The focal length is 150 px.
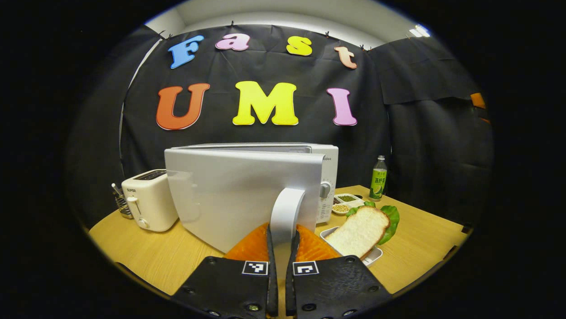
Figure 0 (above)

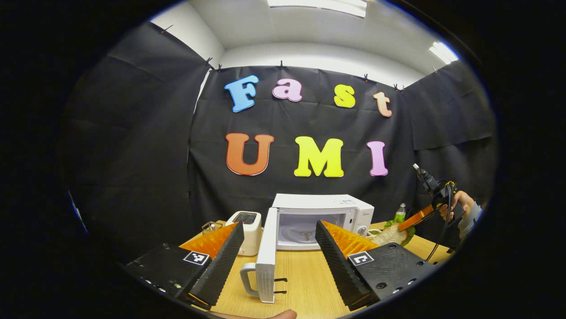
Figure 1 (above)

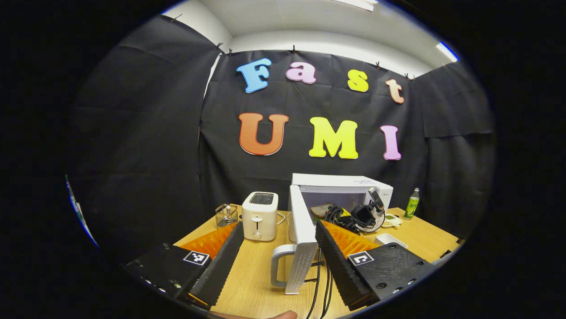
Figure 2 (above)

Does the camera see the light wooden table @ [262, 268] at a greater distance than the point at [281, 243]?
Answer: No
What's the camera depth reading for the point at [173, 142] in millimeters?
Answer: 674 mm
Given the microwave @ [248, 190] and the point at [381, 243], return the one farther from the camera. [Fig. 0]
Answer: The point at [381, 243]
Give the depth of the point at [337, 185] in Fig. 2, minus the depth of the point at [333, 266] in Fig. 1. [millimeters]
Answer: 417 mm
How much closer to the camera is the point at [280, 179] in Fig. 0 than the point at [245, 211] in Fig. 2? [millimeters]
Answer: 324 mm
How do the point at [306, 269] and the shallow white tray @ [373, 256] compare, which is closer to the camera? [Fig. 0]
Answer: The point at [306, 269]
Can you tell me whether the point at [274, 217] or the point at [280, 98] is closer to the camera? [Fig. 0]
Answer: The point at [274, 217]
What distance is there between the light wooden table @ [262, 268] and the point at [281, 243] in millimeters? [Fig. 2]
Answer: 156 mm
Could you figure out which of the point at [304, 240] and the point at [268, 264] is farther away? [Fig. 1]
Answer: The point at [304, 240]
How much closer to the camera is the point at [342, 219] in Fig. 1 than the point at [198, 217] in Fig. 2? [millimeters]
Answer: 316 mm
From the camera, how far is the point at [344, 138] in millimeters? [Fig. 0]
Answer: 837 mm
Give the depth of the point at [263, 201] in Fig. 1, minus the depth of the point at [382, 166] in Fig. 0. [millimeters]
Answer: 416 mm
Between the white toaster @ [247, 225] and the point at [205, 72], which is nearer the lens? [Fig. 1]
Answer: The white toaster @ [247, 225]
